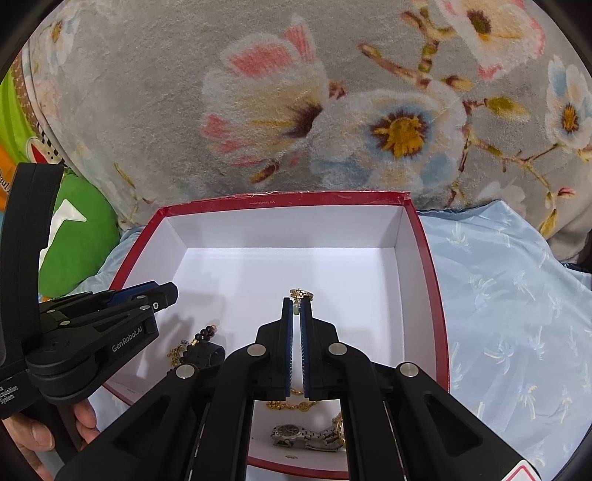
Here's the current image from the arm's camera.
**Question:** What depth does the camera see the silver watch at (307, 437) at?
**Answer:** around 152mm

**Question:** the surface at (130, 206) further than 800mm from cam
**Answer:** nope

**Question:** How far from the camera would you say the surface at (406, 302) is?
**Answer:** around 218mm

